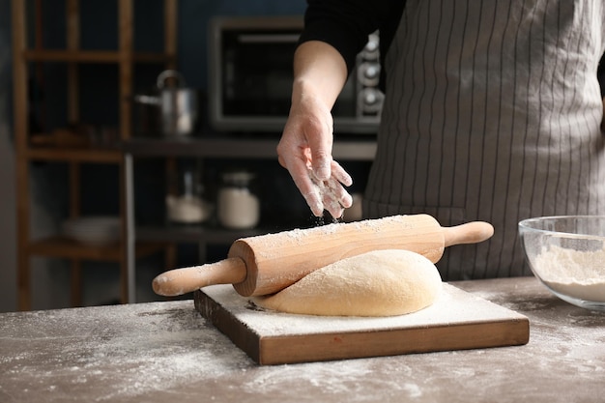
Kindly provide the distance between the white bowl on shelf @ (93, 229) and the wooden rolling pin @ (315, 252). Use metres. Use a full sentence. Going straight from the white bowl on shelf @ (93, 229) to the wooden rolling pin @ (315, 252) covers 1.60 m.
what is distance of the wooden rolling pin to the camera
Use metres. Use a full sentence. The image puts the wooden rolling pin at a depth of 1.49 m.
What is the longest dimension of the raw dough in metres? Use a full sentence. In real life, the raw dough is about 0.22 m long.
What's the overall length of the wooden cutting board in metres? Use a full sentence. A ruler laid along the wooden cutting board would read about 0.39 m.
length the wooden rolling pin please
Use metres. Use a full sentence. The longest visible dimension of the wooden rolling pin is 0.42 m.
